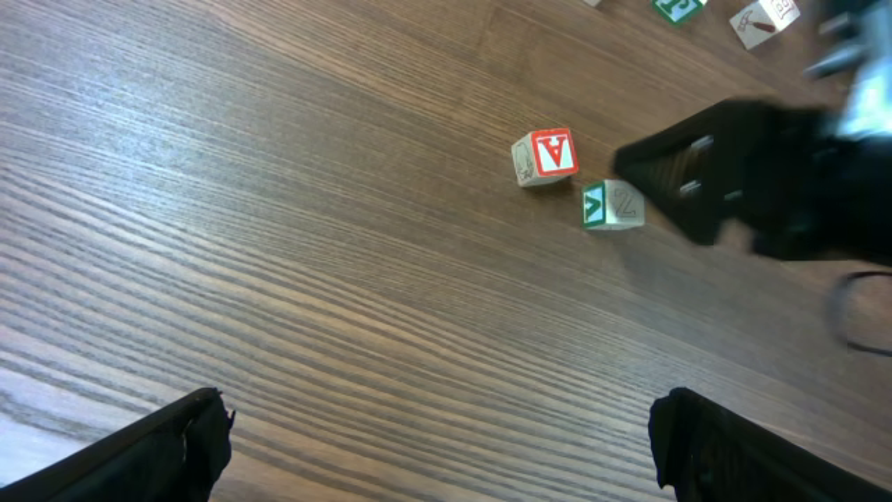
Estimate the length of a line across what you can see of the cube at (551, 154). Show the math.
True span ~ 3.8 cm
Opposite edges: (515, 163), (573, 150)
Span in pixels = sqrt((573 - 515)**2 + (163 - 150)**2) = 59 px
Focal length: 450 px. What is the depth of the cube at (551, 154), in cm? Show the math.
Depth = focal length * true span / span in pixels = 450 * 3.8 / 59 = 29.0 cm
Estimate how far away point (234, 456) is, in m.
0.252
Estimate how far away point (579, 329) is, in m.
0.314
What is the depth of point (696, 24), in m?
0.365
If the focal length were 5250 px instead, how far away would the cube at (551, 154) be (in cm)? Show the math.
Depth = focal length * true span / span in pixels = 5250 * 3.8 / 59 = 338.1 cm
